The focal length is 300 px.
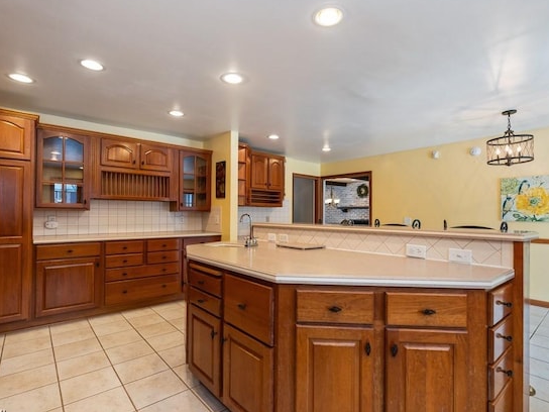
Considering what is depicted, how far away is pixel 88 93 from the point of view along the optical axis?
2866 mm

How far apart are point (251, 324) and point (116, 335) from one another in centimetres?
209

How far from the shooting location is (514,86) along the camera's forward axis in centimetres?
266

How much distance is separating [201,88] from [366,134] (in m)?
2.59

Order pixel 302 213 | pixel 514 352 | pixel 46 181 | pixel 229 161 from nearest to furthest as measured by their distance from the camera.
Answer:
pixel 514 352 → pixel 46 181 → pixel 229 161 → pixel 302 213

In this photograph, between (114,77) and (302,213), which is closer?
(114,77)

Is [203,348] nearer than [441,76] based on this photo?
Yes

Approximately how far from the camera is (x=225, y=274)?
1743 millimetres

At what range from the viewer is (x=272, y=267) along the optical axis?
160 centimetres

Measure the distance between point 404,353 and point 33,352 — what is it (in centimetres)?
296

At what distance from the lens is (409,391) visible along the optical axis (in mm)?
1360

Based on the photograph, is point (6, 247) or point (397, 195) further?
point (397, 195)

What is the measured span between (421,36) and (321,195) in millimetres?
4880

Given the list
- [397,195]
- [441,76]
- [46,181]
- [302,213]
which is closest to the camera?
[441,76]

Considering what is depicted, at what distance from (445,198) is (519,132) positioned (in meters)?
1.27

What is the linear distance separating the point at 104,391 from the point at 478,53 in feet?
11.4

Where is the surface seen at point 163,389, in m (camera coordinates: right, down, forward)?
(-0.77, 1.27, 2.05)

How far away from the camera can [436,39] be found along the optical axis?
195cm

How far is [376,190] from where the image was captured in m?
5.72

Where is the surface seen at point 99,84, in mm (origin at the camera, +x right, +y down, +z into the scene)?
(-1564, -1086, 2663)

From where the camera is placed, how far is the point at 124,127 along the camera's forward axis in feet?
13.1

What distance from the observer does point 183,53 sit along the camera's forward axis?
2143mm

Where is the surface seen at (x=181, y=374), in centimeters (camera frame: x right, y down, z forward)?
(-71, 128, 225)
